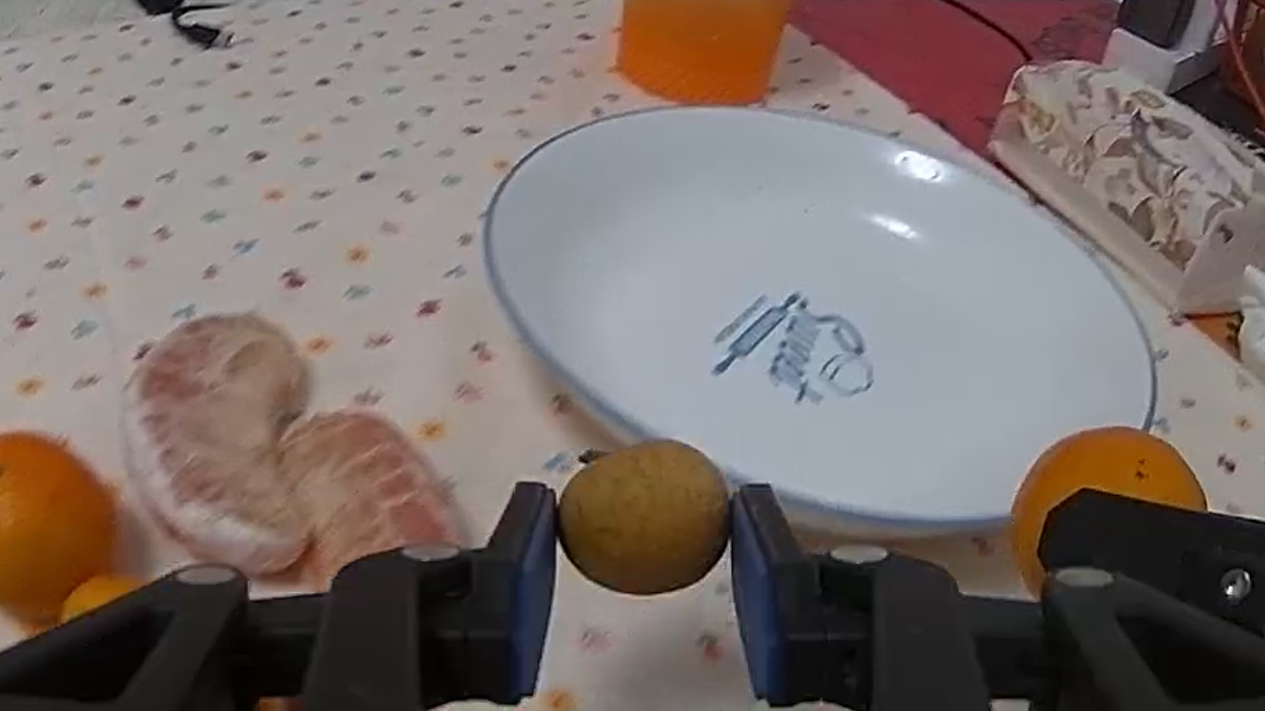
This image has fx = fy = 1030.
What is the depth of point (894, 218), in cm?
38.0
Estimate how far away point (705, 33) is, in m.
0.470
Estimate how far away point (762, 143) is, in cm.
38.5
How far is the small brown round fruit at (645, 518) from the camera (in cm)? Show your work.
Real size: about 2.3 cm
Edge pixels: (645, 442), (645, 596)
Size in the image = 596 - 442 = 154 px
Distance = focal length * real size / size in the image = 1030 * 2.3 / 154 = 15.4 cm
